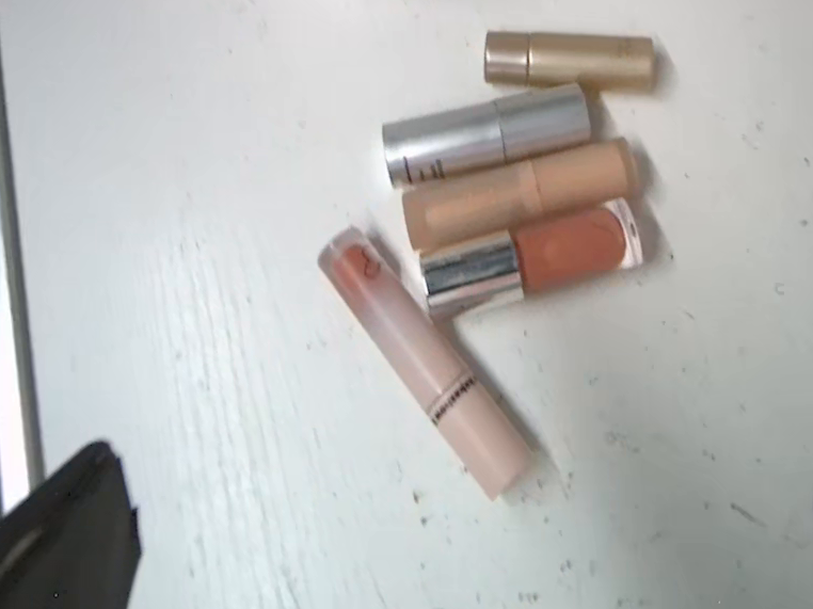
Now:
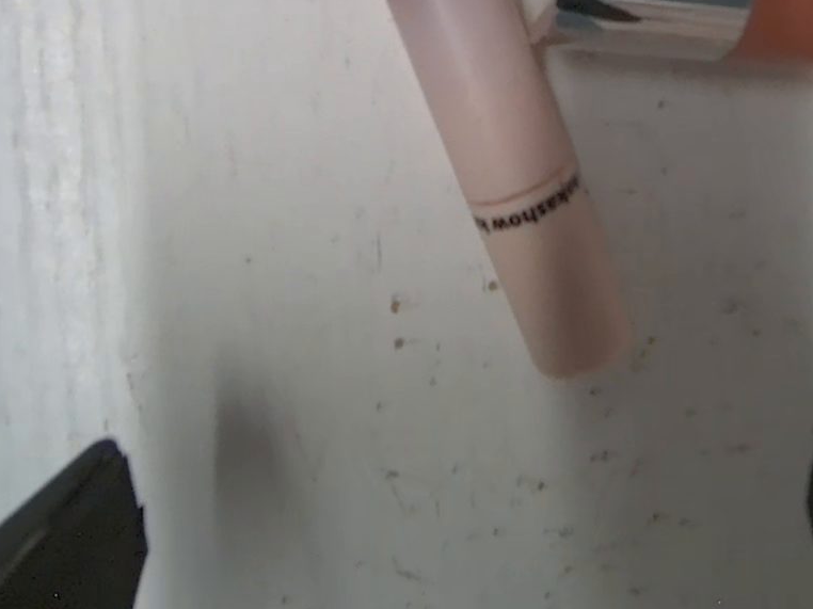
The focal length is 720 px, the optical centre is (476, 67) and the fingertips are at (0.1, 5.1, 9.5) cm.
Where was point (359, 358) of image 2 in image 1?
[405, 538]
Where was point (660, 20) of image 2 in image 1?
[481, 286]
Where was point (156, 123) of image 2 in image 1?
[280, 433]
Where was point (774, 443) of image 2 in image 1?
[681, 524]
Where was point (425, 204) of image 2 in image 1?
[416, 431]
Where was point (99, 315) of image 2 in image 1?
[269, 550]
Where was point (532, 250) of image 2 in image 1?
[457, 422]
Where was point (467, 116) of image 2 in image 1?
[408, 365]
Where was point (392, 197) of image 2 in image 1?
[399, 433]
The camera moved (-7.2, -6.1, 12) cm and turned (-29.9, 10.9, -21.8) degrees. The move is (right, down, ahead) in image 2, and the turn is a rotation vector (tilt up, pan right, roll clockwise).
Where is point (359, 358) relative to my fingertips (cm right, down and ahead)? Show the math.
Match in image 1: (405, 538)
Lens distortion: small, but non-square pixels can throw off triangulation
Estimated depth ~ 12.5 cm
Right of the camera ~ -2.0 cm
Down from the camera ~ 4.7 cm
Offset = (right, down, depth) - fingertips = (-2.0, 4.7, 12.5) - (0.1, 5.1, 9.5) = (-2.1, -0.4, 3.0) cm
If I closed now, would that point be between the fingertips? no
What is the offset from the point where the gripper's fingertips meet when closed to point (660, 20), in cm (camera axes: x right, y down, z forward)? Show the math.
Match in image 1: (481, 286)
Lens distortion: small
With the camera's turn undone = (481, 286) rotated by (29.9, -10.9, 21.8) degrees = (333, -132)
Shift in x = 333 - 660 = -327 px
Pixels from centre = 333 - 476 = -143 px
Depth = (focal length * move right - pixels from centre * move ahead) / shift = (720 * (-7.2) - (-143) * 12) / (-327) = (-5184 - (-1716)) / (-327) = -3468 / (-327) = 10.6 cm
Right of the camera = (x - centre x) * depth / focal length = (660 - 476) * 10.6 / 720 = 2.7 cm
Down from the camera = (y - centre y) * depth / focal length = (20 - 67) * 10.6 / 720 = -0.7 cm
Offset = (right, down, depth) - fingertips = (2.7, -0.7, 10.6) - (0.1, 5.1, 9.5) = (2.6, -5.8, 1.1) cm
If I closed now, would that point be between the fingertips? no
